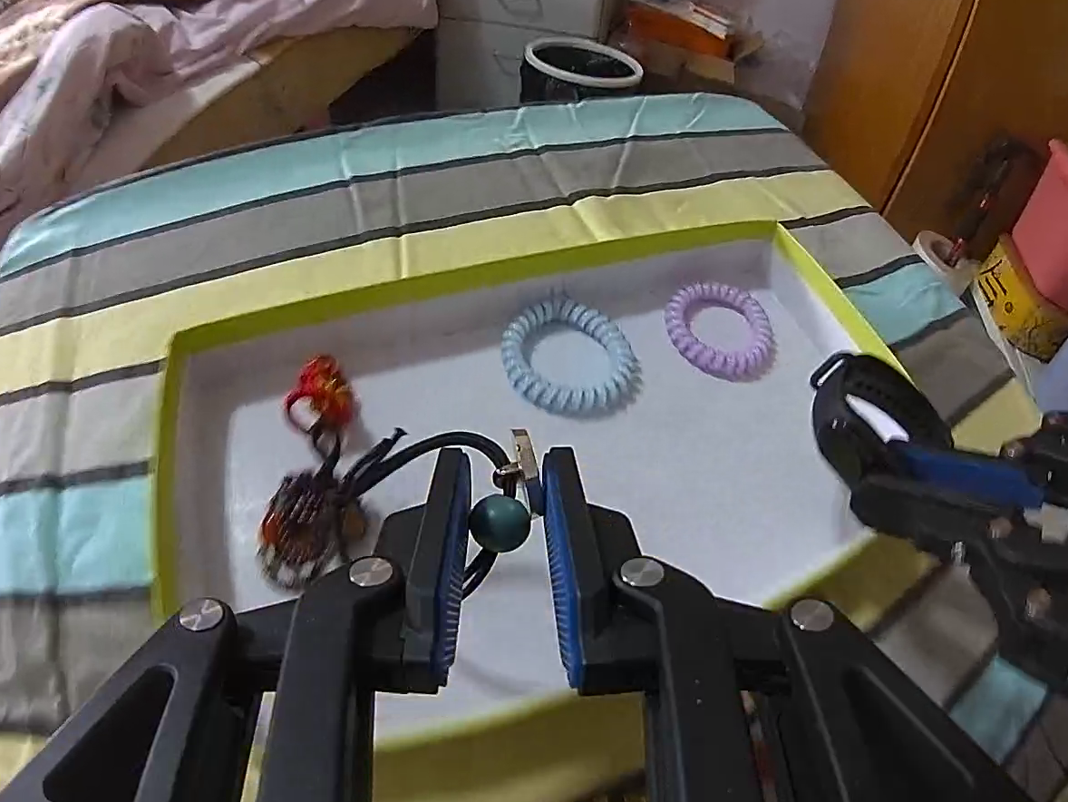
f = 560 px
Can you tell whether the green bead is farther from the camera or closer to it than the white tray @ (724, 485)? Answer: Closer
Compared to the white tray @ (724, 485), is the green bead more to the left or to the right in this photo? Answer: Left
With the gripper fingers opening to 27 mm, is the green bead too wide to fit between them? Answer: No
